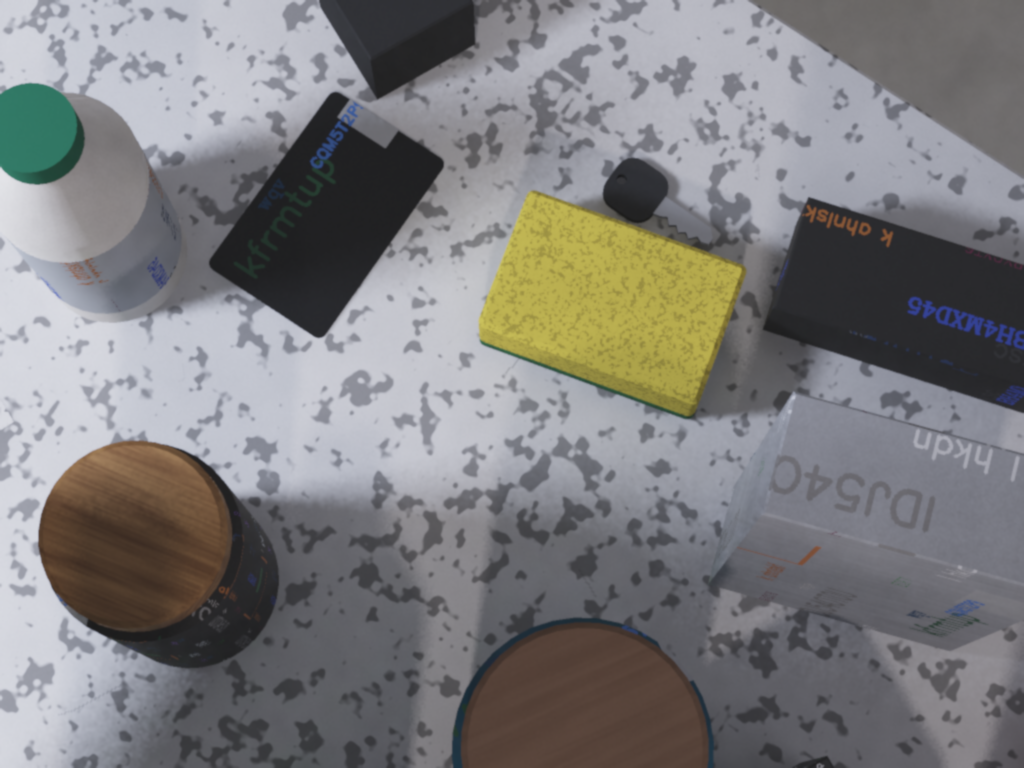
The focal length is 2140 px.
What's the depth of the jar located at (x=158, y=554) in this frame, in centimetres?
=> 66.5
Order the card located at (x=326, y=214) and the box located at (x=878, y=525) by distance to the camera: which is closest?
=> box
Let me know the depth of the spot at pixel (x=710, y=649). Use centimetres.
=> 79.3
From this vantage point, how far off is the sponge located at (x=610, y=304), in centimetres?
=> 78.7
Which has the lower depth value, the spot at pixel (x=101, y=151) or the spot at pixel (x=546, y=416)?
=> spot at pixel (x=101, y=151)
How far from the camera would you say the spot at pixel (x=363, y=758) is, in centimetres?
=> 78.5
